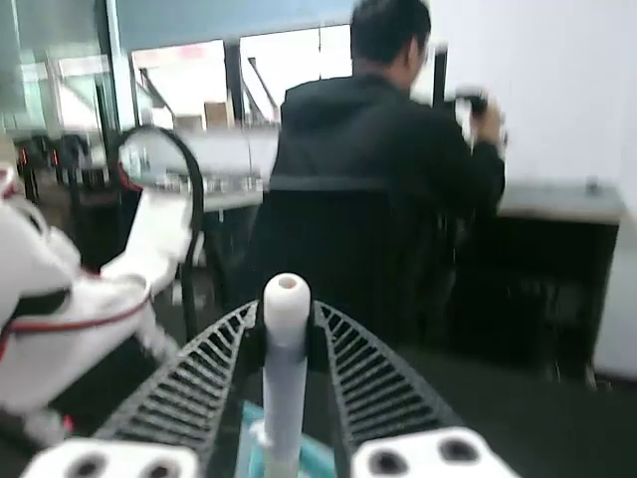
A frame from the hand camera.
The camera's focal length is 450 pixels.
line length the spot at (555,357) to the spot at (234,25) (centimetres):
205
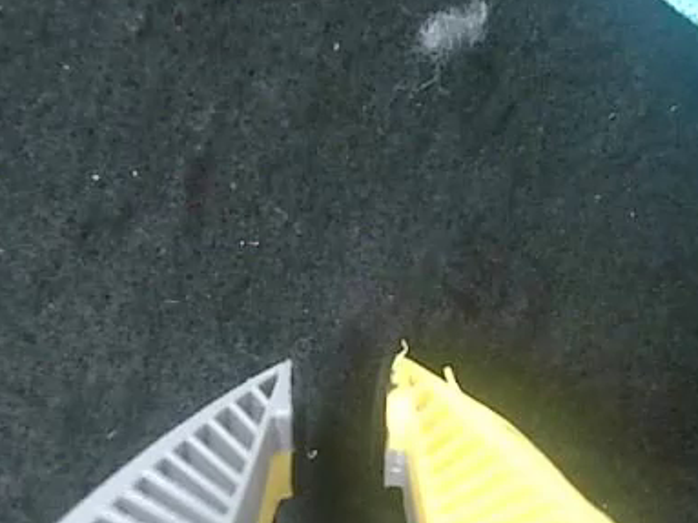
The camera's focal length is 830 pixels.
line length the spot at (463,81) to the spot at (503,494) (centimetres):
8
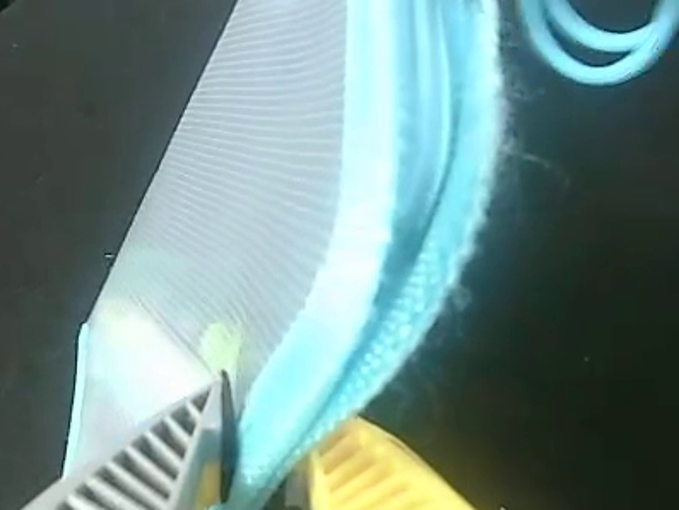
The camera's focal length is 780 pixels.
line length the spot at (24,235) to the spot at (592,450) (centimetres):
22
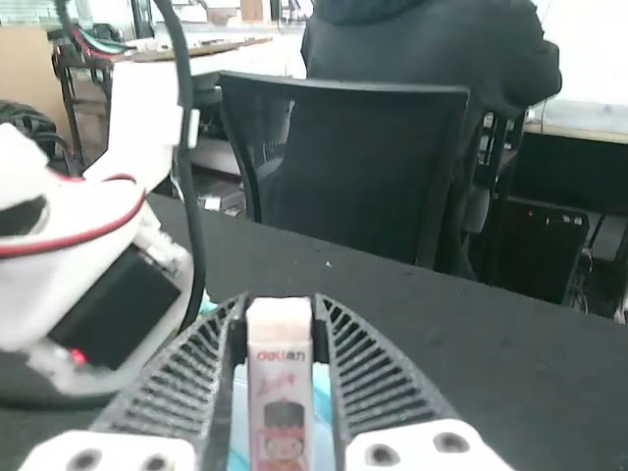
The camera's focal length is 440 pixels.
line length the spot at (298,413) to the spot at (571,296) (centimetres):
178
